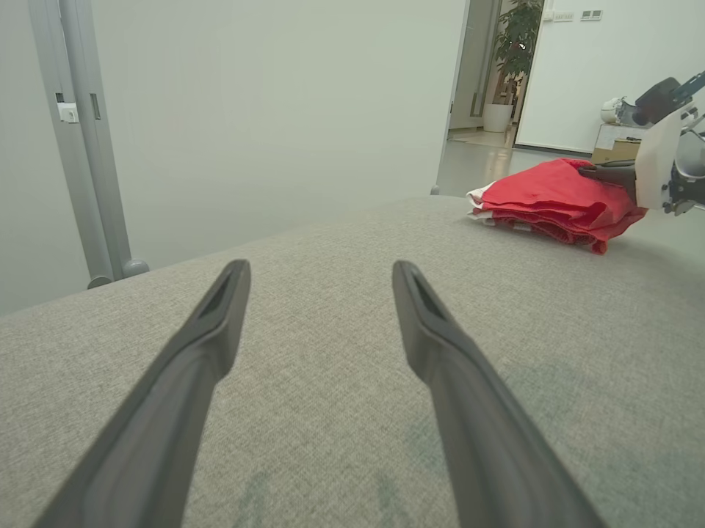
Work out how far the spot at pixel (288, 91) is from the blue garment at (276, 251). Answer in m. This image doesn't seem to have a blue garment in it.
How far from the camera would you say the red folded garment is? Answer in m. 0.409 m.
